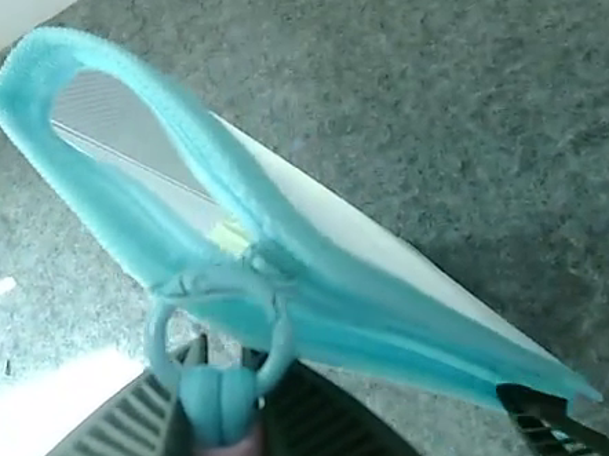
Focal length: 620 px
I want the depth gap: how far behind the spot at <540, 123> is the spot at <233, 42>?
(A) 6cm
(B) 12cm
A
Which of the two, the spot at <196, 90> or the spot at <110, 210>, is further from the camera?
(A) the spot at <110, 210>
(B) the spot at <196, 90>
B
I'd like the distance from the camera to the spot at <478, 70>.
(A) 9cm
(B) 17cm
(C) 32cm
C
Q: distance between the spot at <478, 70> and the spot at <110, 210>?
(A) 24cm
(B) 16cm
A
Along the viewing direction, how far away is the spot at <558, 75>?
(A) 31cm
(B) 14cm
A
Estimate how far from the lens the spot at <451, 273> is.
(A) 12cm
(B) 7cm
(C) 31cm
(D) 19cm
C
